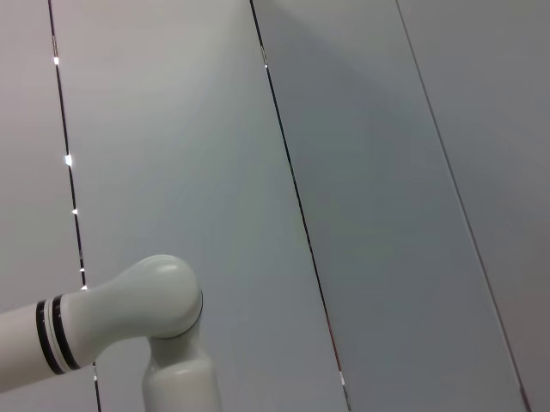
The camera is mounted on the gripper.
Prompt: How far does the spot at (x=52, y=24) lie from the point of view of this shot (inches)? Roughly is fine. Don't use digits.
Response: thirty-eight inches

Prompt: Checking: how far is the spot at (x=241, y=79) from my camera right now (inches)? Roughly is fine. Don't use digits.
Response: forty-two inches

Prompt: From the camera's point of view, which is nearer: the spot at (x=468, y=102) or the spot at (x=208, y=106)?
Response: the spot at (x=468, y=102)

